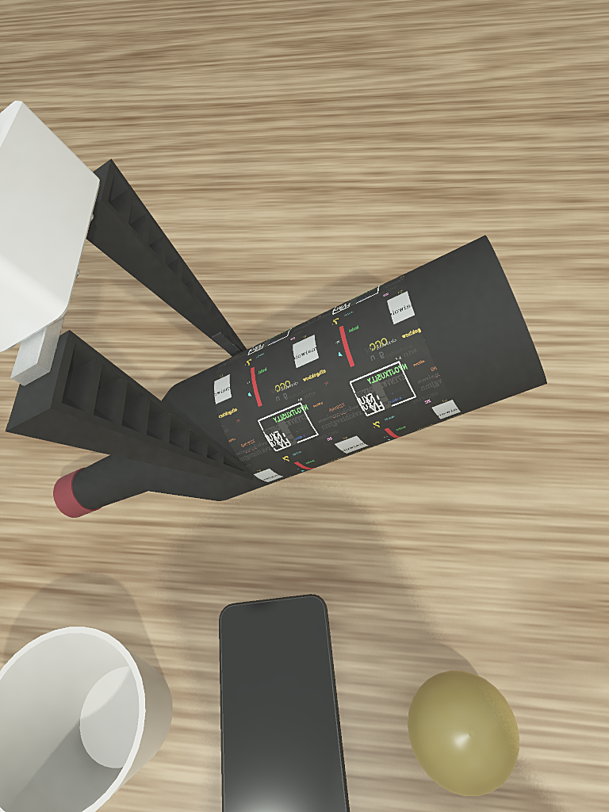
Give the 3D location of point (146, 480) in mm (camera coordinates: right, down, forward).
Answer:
(-93, 44, 314)

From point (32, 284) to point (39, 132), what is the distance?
0.236 feet

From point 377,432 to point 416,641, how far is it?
0.505 ft

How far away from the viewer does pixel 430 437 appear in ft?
1.288

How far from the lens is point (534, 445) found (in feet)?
1.253

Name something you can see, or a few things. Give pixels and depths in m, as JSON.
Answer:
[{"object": "ball", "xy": [463, 733], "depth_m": 0.257}, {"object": "cup", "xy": [77, 721], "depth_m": 0.321}]

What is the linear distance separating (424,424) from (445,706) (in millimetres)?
142

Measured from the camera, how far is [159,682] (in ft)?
1.007

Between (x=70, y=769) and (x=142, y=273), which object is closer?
(x=142, y=273)

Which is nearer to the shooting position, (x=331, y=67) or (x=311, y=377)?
(x=311, y=377)

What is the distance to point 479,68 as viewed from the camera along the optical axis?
59.8cm

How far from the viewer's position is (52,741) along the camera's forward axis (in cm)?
29.7

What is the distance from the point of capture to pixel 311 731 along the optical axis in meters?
0.305

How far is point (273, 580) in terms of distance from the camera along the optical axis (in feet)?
1.166

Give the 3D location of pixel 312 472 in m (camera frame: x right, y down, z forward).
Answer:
(0.006, 0.048, 0.389)

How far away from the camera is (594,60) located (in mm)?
584

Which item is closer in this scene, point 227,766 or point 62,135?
point 227,766
